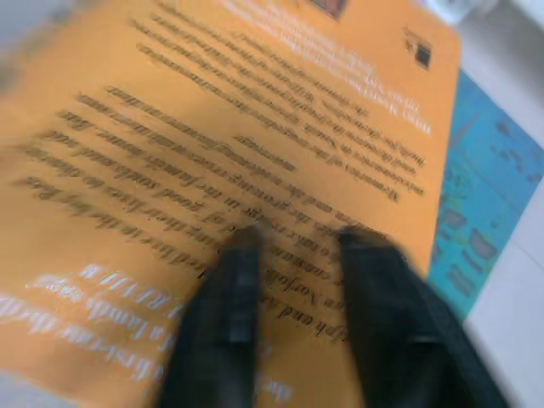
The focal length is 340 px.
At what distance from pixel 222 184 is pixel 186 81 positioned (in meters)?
0.039

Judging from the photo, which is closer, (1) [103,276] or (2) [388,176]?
(1) [103,276]

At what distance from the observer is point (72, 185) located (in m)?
0.091

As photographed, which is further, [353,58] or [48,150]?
[353,58]

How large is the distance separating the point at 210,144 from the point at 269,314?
58 mm

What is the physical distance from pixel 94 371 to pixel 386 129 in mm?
128

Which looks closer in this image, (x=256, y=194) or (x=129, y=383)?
(x=129, y=383)

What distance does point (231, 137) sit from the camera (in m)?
0.115

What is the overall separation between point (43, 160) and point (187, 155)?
4.0 centimetres

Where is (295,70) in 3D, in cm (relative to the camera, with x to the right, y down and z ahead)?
(1.1, -5.3, 13.2)

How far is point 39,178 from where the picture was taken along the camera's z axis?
89mm

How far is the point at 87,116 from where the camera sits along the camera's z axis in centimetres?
10.2

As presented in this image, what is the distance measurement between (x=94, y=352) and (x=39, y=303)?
0.018 metres

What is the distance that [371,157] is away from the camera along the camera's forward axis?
13.0 cm

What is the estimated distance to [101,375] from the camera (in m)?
0.078

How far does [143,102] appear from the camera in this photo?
0.109 metres

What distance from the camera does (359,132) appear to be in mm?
131

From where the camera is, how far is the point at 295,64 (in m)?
0.133

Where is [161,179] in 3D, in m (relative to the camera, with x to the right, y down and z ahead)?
(-0.033, -0.007, 0.105)

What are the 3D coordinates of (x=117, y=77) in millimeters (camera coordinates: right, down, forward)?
(-49, -41, 109)
